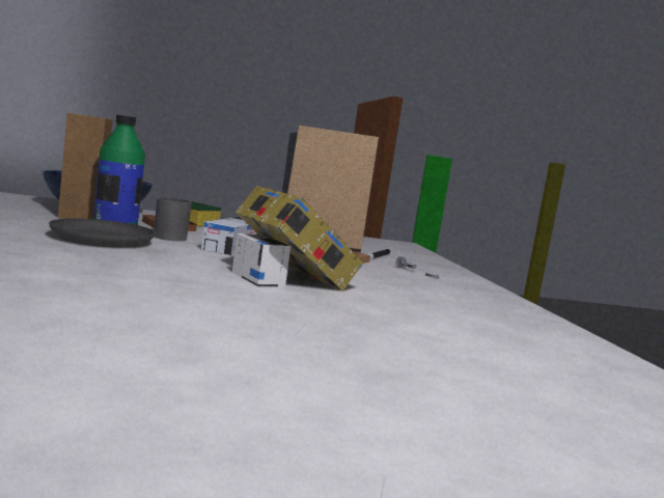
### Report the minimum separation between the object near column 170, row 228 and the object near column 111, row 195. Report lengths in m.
0.036 metres

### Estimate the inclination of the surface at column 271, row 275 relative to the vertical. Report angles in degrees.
0°

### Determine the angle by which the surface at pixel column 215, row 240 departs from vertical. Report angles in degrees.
0°

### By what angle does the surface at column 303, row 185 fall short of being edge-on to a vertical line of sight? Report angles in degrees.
13°

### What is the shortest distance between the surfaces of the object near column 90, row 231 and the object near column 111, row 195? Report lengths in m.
0.019 metres

